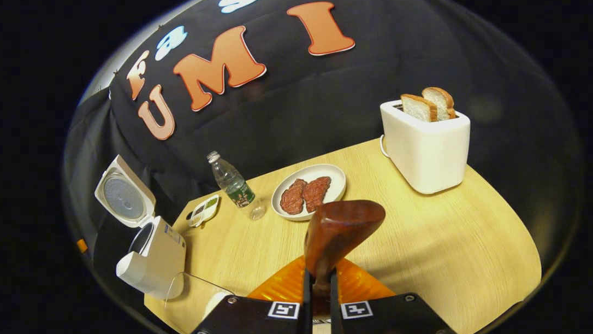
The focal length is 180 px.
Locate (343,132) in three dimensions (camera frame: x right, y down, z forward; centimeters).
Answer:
(18.1, -15.5, 65.4)

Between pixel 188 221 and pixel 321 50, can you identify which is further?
pixel 188 221

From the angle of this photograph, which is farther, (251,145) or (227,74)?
(251,145)

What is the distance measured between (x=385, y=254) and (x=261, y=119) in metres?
0.637

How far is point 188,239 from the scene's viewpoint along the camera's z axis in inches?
20.29

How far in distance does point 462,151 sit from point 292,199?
39.4 centimetres

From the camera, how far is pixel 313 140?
0.687m

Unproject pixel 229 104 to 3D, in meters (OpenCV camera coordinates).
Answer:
(-0.274, -0.285, 0.629)

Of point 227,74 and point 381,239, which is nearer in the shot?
point 381,239

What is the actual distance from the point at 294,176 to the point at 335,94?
0.367 m

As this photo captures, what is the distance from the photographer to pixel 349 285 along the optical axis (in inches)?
3.09

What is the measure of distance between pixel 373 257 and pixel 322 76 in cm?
62.7

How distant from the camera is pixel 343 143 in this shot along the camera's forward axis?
679mm

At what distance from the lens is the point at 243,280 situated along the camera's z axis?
27.9 cm

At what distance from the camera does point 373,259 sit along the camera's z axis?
0.216 metres

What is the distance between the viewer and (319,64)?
52.5 cm

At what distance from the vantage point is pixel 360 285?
77 millimetres

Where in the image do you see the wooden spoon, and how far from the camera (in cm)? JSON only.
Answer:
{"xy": [337, 232], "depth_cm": 6.7}
